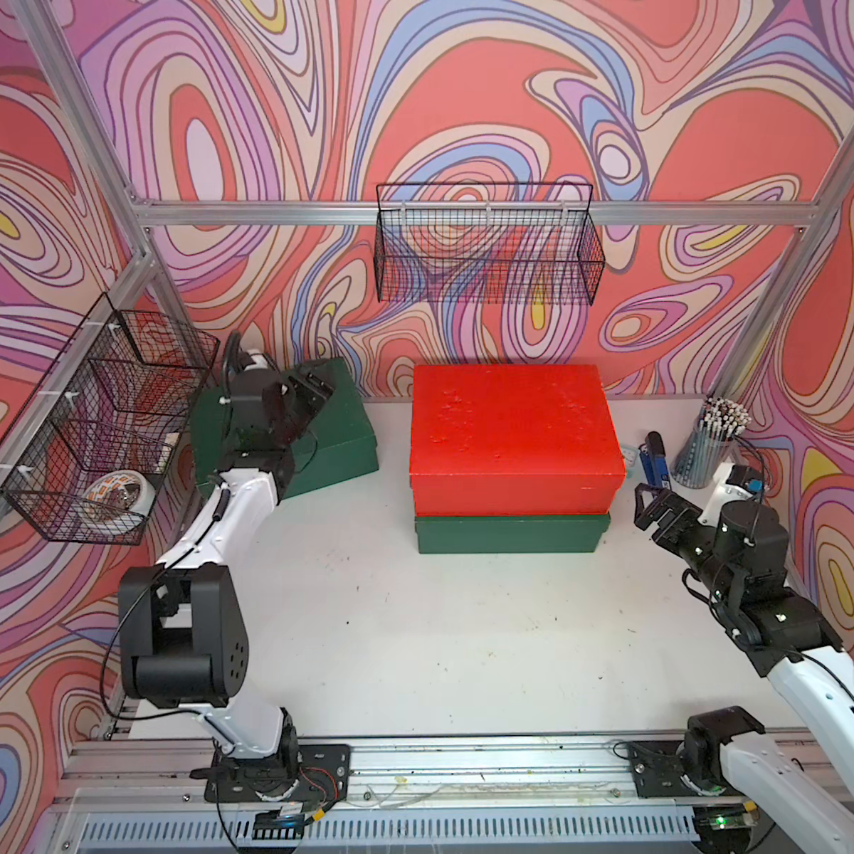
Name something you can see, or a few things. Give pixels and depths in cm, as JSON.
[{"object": "red shoebox", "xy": [483, 441], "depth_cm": 86.9}, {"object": "mesh cup of pencils", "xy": [704, 457], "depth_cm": 100.4}, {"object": "teal square clock", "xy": [632, 463], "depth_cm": 107.9}, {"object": "blue black stapler", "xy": [652, 456], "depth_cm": 107.6}]
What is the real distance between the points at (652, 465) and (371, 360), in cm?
64.8
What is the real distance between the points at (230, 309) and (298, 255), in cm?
20.0
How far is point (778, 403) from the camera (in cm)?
105.4
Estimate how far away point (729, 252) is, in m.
0.997
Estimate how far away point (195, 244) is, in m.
0.965
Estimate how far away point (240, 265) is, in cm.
100.3
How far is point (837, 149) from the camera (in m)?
0.846
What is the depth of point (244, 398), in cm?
64.6
